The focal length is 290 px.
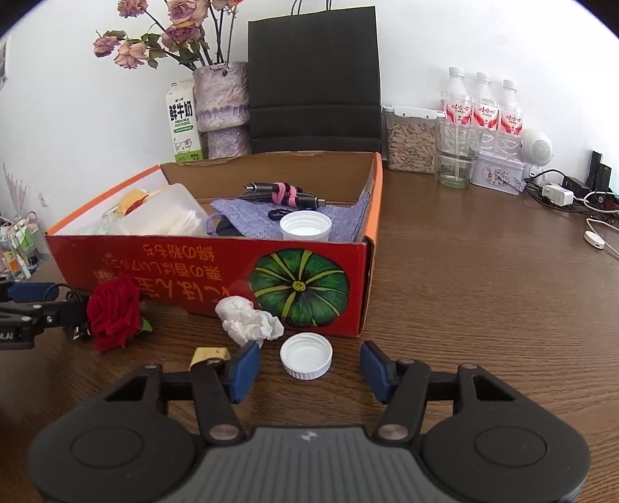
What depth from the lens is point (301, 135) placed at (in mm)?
505

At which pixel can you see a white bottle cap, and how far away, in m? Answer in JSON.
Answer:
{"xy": [307, 355], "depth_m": 0.166}

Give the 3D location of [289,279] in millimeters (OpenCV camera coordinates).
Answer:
(-12, 0, 162)

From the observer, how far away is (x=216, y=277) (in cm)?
17.5

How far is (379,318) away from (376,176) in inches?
4.73

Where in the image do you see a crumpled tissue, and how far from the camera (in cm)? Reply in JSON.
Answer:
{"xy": [249, 323], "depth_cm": 17.0}

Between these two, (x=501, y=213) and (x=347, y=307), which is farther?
(x=501, y=213)

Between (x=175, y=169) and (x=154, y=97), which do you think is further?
(x=154, y=97)

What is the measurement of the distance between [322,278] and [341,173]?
0.23 m

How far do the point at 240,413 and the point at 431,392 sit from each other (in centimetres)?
10.4

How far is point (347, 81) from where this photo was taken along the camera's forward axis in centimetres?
42.0

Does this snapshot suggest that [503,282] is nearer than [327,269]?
No

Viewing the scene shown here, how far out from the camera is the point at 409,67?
17.90 inches

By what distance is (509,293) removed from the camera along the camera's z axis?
210mm

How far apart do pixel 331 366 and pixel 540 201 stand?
522 mm

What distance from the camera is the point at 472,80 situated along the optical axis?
1.364 feet

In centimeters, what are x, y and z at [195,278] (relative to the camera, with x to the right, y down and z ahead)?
(-7.6, -0.1, 18.0)

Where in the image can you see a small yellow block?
(206, 354)

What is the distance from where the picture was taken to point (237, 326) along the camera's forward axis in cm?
16.9

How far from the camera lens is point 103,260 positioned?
0.20 meters
